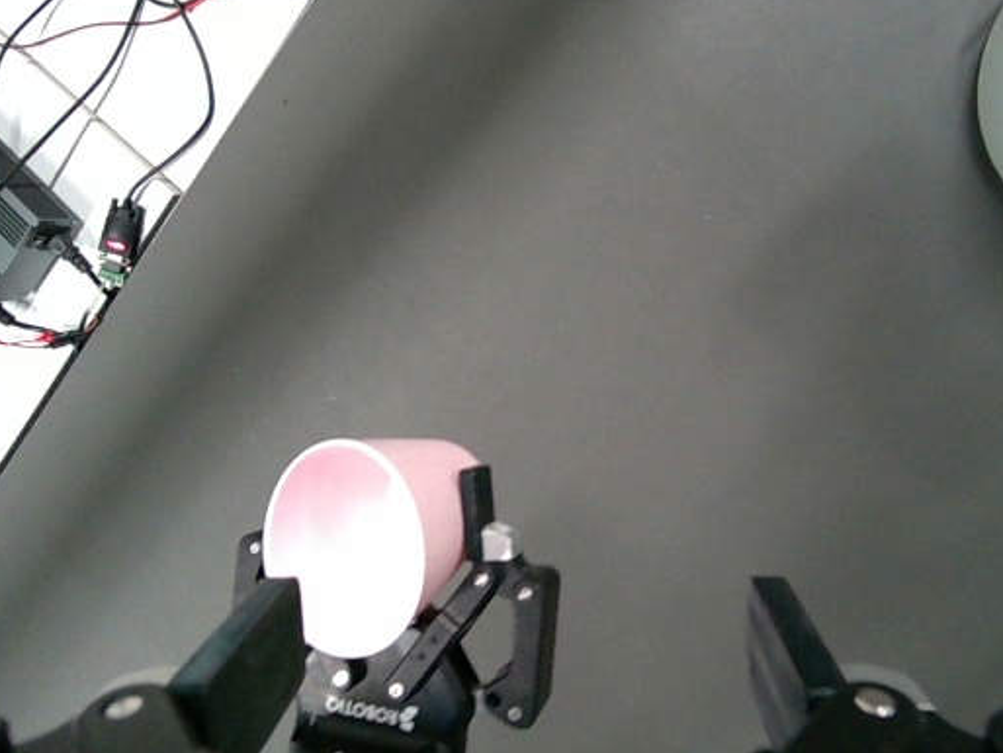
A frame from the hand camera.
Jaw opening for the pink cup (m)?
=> 0.085
